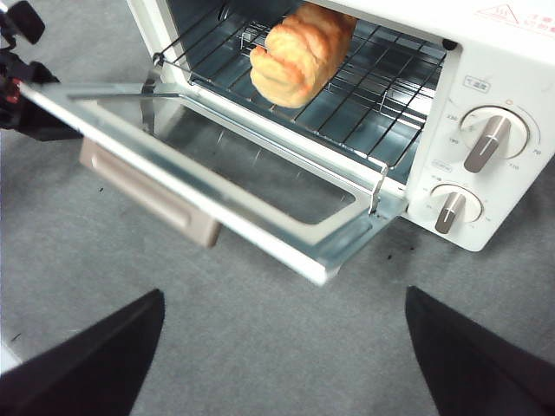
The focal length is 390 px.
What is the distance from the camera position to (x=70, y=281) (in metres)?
0.368

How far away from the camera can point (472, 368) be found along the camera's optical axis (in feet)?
0.281

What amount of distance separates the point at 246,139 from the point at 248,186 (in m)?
0.066

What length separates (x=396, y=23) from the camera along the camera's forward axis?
0.711 feet

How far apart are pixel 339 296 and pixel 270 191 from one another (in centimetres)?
13.1

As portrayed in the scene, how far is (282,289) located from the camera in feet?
1.138

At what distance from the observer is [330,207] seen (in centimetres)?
38.7

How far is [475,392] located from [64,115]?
317 mm

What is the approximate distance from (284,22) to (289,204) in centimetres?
16.5

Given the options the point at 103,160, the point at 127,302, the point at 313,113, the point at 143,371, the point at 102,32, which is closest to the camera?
the point at 143,371

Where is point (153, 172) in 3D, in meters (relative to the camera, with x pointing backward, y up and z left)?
(-0.263, 0.023, 0.088)

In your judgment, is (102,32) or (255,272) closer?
(255,272)

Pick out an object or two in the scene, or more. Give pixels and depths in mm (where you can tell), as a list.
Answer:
- wire rack (347,87)
- bread (299,52): 311 mm

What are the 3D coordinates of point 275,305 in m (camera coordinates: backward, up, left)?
(-0.340, -0.086, 0.008)

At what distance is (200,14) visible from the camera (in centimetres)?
40.6

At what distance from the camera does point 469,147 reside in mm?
240

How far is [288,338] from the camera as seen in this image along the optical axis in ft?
1.064

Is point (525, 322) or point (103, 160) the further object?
point (525, 322)
